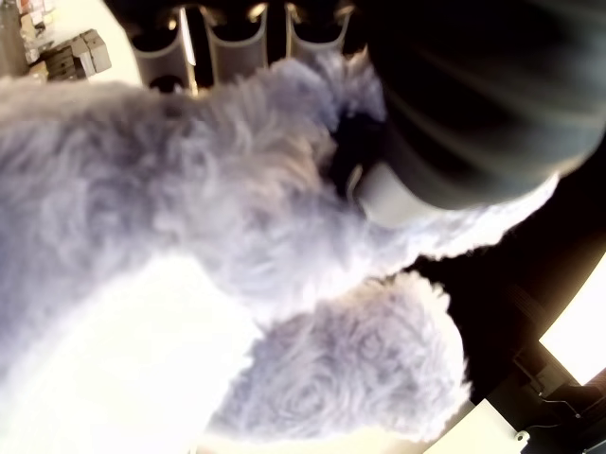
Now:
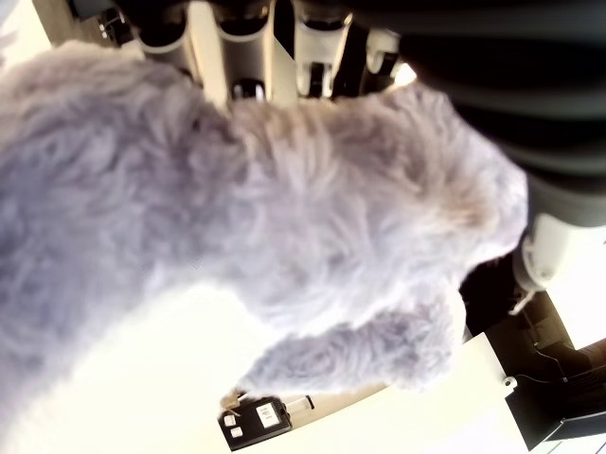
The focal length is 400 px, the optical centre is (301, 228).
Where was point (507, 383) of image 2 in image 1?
[520, 438]
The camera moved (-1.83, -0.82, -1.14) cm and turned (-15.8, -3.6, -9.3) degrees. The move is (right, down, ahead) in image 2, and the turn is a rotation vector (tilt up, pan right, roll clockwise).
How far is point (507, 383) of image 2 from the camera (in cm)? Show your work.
In image 1: (520, 438)
Lens distortion: too large to triangulate
Depth ≈ 311.6 cm
